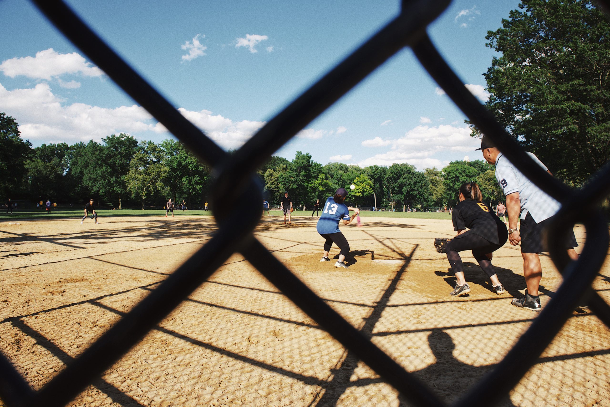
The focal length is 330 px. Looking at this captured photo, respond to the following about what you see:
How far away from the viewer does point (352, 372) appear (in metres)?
2.29

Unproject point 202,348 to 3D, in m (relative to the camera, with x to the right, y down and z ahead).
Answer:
(-0.82, 1.16, 2.64)

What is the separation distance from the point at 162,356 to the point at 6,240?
414 inches

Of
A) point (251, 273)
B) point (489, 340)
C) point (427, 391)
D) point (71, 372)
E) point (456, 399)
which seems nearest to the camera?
point (71, 372)

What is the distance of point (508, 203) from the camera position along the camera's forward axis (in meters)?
3.65

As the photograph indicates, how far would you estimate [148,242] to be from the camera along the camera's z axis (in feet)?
31.4

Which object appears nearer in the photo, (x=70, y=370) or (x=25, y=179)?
(x=70, y=370)

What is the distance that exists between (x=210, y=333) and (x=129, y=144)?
75.8 m

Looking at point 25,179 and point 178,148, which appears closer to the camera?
point 178,148

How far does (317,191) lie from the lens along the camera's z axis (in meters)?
71.8

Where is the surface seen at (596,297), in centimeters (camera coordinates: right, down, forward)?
(70, 23, 79)

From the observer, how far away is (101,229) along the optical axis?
13703 millimetres

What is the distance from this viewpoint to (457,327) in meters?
2.99

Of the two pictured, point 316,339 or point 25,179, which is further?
point 25,179

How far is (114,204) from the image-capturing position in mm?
63344

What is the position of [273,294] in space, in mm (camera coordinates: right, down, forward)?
(-398, 1159, 4188)

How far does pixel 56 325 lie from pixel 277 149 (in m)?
3.71

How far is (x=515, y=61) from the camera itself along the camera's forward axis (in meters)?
22.9

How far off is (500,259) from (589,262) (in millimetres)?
7061

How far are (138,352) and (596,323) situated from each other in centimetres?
417

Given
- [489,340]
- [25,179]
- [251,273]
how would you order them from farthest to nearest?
[25,179], [251,273], [489,340]

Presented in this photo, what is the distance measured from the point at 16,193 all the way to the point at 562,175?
66505 mm

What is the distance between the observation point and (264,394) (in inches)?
80.4
